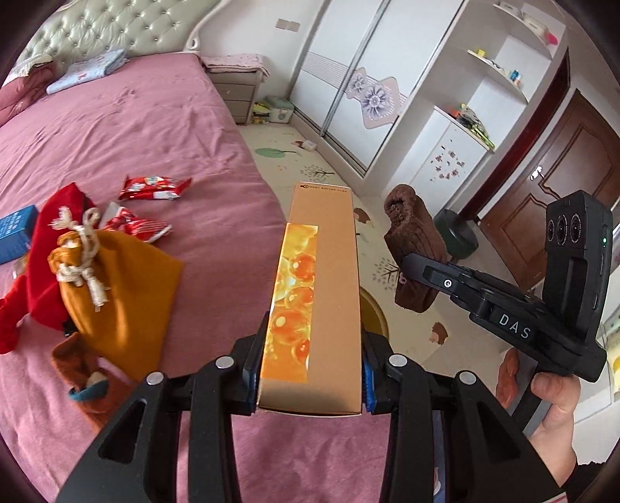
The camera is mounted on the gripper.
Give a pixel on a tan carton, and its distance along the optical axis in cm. (x=320, y=278), 9.8 cm
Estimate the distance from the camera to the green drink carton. Not found.
